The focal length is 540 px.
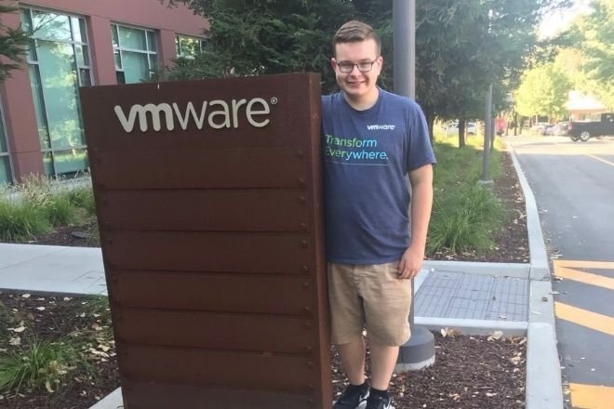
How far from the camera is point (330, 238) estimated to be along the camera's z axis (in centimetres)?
238

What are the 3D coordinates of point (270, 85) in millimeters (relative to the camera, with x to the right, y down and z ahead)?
(-146, -471, 2148)

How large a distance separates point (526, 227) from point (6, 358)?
259 inches

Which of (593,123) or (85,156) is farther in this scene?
(593,123)

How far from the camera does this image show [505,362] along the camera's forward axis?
3.46 meters

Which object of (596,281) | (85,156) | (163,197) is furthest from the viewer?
(85,156)

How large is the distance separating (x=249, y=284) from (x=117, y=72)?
44.8 feet

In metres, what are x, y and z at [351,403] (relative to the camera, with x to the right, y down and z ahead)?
(0.23, 1.02, 2.77)

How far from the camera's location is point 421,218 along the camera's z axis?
2.37 m

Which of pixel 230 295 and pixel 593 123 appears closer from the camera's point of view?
pixel 230 295

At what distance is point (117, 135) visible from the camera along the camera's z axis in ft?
7.70

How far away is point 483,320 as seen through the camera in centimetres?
417

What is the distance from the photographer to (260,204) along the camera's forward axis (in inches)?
88.0

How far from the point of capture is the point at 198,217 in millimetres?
2314

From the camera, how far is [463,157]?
60.1ft

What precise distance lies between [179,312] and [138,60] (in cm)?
1424

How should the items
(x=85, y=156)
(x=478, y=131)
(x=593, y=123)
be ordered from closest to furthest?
(x=85, y=156)
(x=593, y=123)
(x=478, y=131)

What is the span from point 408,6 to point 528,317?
2624mm

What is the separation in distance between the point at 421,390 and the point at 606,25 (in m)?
35.8

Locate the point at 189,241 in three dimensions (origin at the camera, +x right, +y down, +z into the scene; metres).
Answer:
(-0.51, 0.16, 2.35)

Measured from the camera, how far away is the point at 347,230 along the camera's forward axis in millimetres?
2338

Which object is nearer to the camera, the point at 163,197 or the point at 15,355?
the point at 163,197

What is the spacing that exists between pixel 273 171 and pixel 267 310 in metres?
0.61
